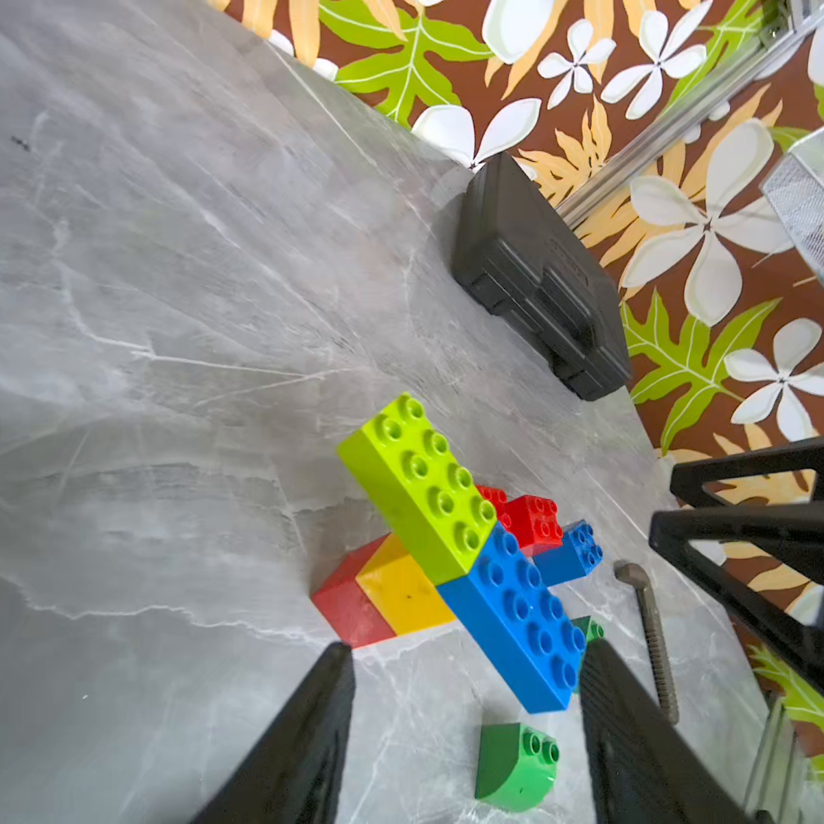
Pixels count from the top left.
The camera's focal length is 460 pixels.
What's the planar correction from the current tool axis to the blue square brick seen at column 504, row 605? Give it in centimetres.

right: 1.4 / down: 5.3

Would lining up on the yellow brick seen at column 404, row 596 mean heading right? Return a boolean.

false

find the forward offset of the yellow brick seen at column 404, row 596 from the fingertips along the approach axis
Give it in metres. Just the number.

0.077

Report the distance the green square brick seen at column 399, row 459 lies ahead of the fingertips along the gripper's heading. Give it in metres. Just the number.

0.078

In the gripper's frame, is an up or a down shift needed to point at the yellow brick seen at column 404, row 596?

down

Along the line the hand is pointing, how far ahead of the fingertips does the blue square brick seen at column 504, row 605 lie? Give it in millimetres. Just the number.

62

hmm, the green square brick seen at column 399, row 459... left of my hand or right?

left

